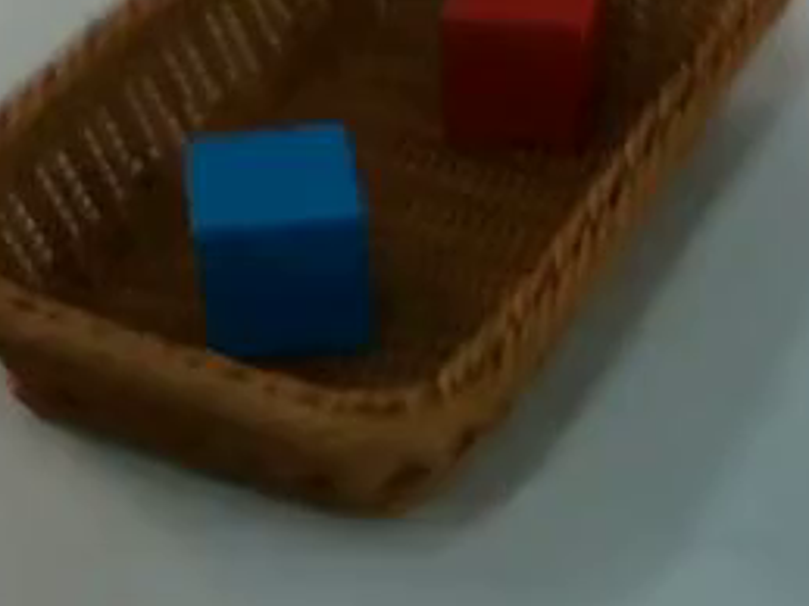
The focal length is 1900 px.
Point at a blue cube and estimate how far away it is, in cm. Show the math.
Position in the image: (279, 207)
Opposite edges: (270, 132), (290, 353)
Apparent size = √((290 − 270)² + (353 − 132)²) = 222 px
True size ≈ 6.6 cm
Distance from the camera = focal length × true size ÷ apparent size = 1900 × 6.6 ÷ 222 = 56.5 cm
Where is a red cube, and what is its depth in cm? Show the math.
Position in the image: (523, 10)
Opposite edges: (441, 43), (597, 49)
Apparent size = √((597 − 441)² + (49 − 43)²) = 156 px
True size ≈ 5.1 cm
Distance from the camera = focal length × true size ÷ apparent size = 1900 × 5.1 ÷ 156 = 62.1 cm
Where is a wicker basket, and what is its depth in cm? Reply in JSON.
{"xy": [35, 238], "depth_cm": 59.2}
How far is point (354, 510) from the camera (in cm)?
53.8
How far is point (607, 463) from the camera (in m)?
0.559
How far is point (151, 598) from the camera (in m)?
0.528
